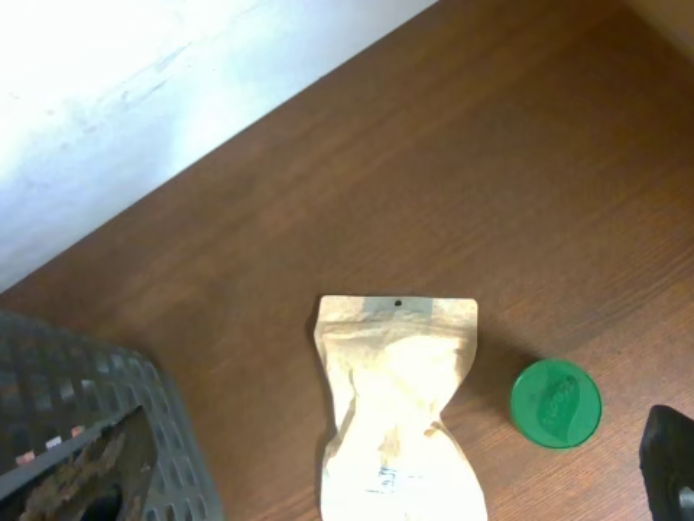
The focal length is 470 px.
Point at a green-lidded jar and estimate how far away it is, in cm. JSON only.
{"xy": [554, 403], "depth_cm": 34.7}
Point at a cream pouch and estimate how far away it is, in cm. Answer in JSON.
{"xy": [395, 405], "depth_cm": 40.9}
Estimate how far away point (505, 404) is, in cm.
43.1
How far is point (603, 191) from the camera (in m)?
0.470
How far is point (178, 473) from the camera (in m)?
0.405
